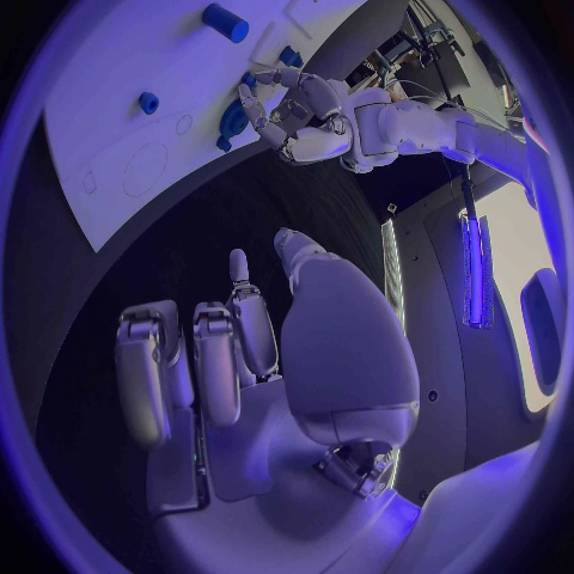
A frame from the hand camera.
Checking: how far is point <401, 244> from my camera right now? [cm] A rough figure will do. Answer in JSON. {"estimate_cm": 219}
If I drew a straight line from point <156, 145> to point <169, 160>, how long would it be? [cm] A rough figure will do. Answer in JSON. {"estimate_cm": 4}
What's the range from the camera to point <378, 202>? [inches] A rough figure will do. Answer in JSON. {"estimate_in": 98}
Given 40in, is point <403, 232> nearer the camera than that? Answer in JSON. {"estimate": false}
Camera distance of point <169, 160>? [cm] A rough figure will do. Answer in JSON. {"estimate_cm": 16}
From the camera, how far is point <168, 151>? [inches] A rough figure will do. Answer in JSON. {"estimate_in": 6}
